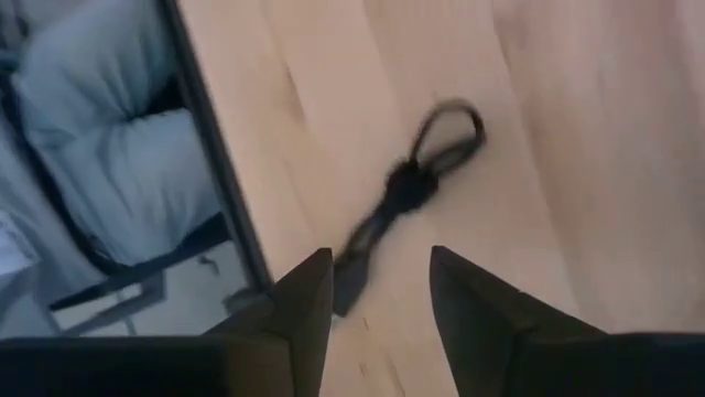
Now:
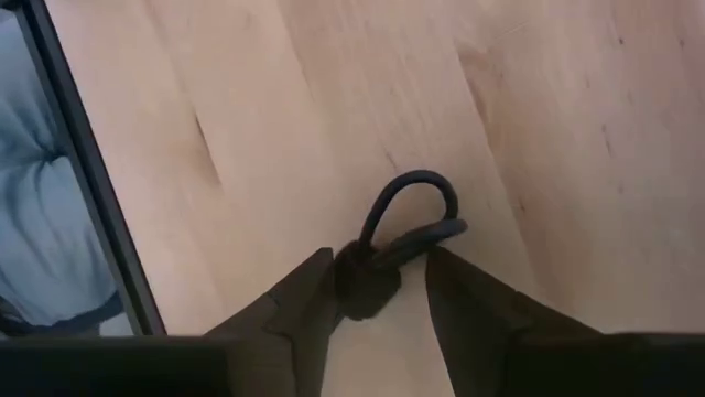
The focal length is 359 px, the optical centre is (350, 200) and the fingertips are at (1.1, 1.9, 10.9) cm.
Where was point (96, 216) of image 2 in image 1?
[209, 152]
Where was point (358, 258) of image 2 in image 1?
[411, 169]
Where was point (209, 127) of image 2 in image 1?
[299, 78]
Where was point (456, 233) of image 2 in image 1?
[482, 149]
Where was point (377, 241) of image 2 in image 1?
[424, 158]
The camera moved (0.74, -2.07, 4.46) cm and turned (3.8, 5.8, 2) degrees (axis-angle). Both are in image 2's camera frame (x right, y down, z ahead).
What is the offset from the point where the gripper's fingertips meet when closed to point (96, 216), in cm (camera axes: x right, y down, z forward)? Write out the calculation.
In image 1: (209, 152)
Lens distortion: small
With the camera's turn undone = (209, 152) rotated by (-3.8, -5.8, -2) degrees = (165, 180)
Disparity in x = 165 − 96 = 69 px
Pixels from centre = 165 − 350 = -185 px
Depth = (focal length × move right − pixels from centre × move ahead) ÷ disparity = (359 × 0.74 − (-185) × 4.46) ÷ 69 = (265.66 − (-825.1)) ÷ 69 = 1090.76 ÷ 69 = 15.8 cm
Right of the camera = (x − centre x) × depth ÷ focal length = (96 − 350) × 15.8 ÷ 359 = -11.2 cm
Down from the camera = (y − centre y) × depth ÷ focal length = (216 − 200) × 15.8 ÷ 359 = 0.7 cm
From the fingertips = (right, down, depth) − fingertips = (-11.2, 0.7, 15.8) − (1.1, 1.9, 10.9) = (-12.3, -1.2, 4.9) cm
Would the fingertips close on that exact spot? no
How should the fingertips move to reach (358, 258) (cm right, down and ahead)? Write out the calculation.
In image 1: (411, 169)
Lens distortion: small
With the camera's turn undone = (411, 169) rotated by (-3.8, -5.8, -2) degrees = (373, 192)
Disparity in y = 192 − 258 = -66 px
Pixels from centre = 192 − 200 = -8 px
Depth = (focal length × move down − pixels from centre × move ahead) ÷ disparity = (359 × (-2.07) − (-8) × 4.46) ÷ (-66) = (-743.13 − (-35.68)) ÷ (-66) = -707.45 ÷ (-66) = 10.7 cm
Right of the camera = (x − centre x) × depth ÷ focal length = (358 − 350) × 10.7 ÷ 359 = 0.2 cm
Down from the camera = (y − centre y) × depth ÷ focal length = (258 − 200) × 10.7 ÷ 359 = 1.7 cm
From the fingertips = (right, down, depth) − fingertips = (0.2, 1.7, 10.7) − (1.1, 1.9, 10.9) = (-0.9, -0.2, -0.2) cm
Would the fingertips close on that exact spot? yes
